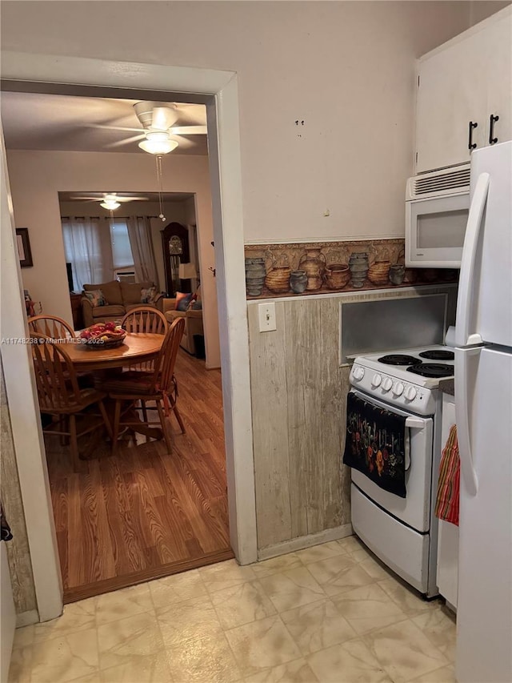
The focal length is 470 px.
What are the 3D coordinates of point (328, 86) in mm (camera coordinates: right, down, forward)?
(302, -1060, 1943)

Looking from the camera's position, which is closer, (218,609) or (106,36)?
(106,36)

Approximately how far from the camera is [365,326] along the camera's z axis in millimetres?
2197

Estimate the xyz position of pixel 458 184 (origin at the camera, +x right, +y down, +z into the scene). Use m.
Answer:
(0.81, -0.63, 1.87)

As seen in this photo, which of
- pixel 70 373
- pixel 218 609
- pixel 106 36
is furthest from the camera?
pixel 70 373

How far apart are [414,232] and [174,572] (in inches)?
74.6

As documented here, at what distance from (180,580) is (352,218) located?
180 cm

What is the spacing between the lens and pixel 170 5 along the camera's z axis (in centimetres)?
166

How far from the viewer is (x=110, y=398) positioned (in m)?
3.47

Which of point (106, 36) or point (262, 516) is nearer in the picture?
point (106, 36)

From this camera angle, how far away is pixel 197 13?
170cm

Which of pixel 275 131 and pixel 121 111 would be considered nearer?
pixel 275 131

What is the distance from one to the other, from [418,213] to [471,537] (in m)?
1.33

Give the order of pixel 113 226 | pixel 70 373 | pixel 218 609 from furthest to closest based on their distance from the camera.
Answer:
1. pixel 113 226
2. pixel 70 373
3. pixel 218 609

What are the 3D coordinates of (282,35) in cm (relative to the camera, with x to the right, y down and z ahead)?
(10, -120, 184)

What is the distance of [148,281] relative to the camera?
32.0ft

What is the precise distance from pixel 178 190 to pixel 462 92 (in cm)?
398

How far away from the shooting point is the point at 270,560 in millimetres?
2209

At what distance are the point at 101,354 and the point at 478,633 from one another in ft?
9.00

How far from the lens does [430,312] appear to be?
7.63ft

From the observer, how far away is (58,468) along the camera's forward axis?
323 centimetres

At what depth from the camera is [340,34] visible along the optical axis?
1.92m

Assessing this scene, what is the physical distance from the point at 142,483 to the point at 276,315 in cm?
163
